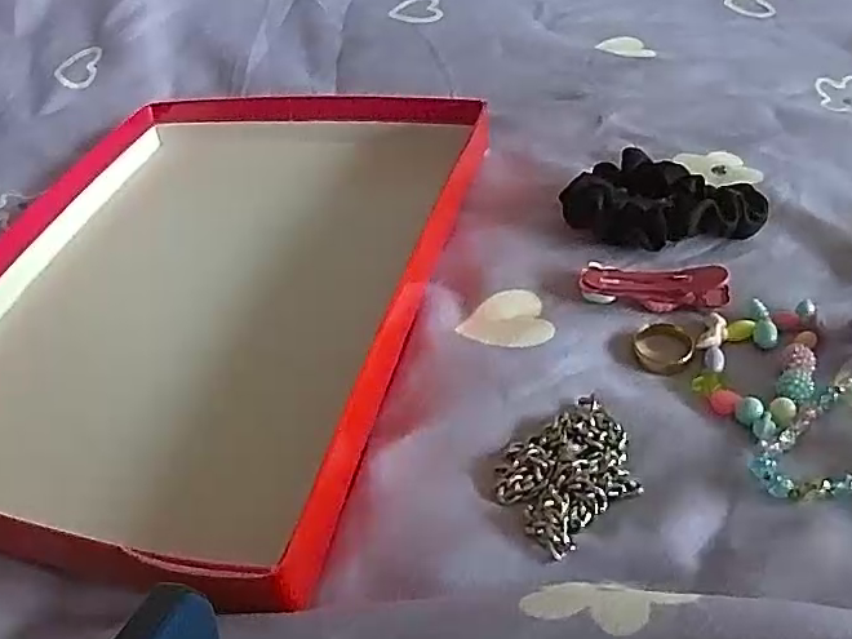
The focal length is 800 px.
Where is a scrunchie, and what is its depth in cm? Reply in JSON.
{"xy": [635, 203], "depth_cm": 33.2}
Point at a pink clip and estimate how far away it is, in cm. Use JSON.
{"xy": [657, 291], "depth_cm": 30.5}
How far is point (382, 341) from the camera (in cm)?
26.1
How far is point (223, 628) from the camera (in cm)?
18.7
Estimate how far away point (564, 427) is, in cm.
25.5
